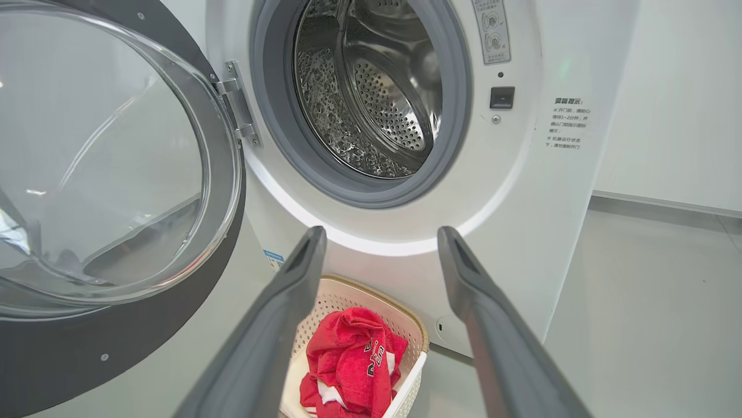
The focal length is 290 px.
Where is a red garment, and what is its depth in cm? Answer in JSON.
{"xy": [354, 347], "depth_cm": 41.8}
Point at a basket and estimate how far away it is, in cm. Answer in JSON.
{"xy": [344, 294], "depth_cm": 51.8}
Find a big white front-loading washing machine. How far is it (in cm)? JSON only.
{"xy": [377, 119], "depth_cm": 68.8}
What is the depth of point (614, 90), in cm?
21.3
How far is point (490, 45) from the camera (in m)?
0.249
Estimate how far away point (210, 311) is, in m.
0.690
